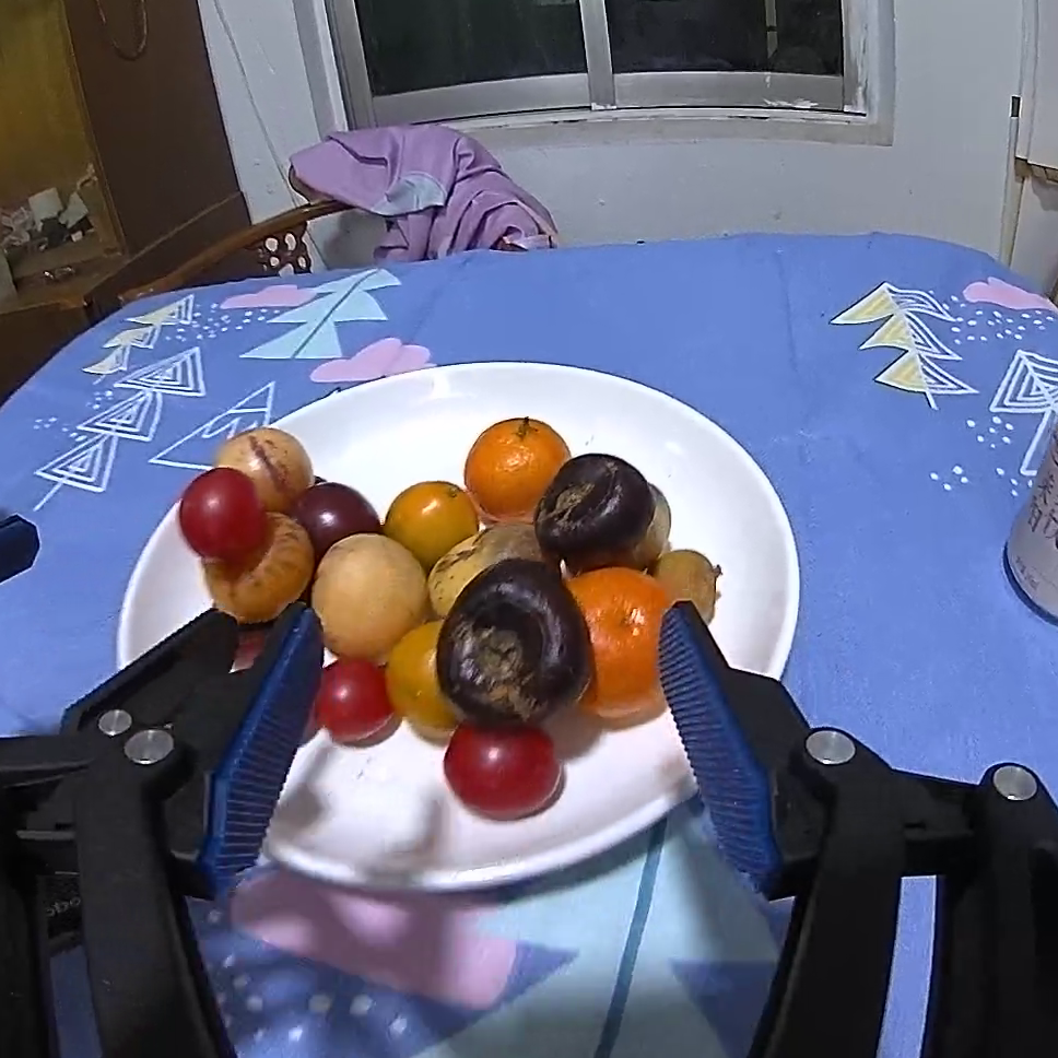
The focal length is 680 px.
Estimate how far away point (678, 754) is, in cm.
17.7
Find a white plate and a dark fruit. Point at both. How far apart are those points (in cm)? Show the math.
White plate: at (377, 815), depth: about 18.3 cm
Dark fruit: at (510, 657), depth: about 16.8 cm
Offset across the image: about 7.2 cm
Depth offset = 18.3 - 16.8 = 1.5 cm
Distance = sqrt(offset across the image^2 + depth offset^2) = sqrt(7.2^2 + 1.5^2) = 7.4 cm
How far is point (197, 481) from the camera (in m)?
0.207
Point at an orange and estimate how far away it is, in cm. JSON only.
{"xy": [620, 603], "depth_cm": 19.2}
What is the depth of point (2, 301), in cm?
105.3
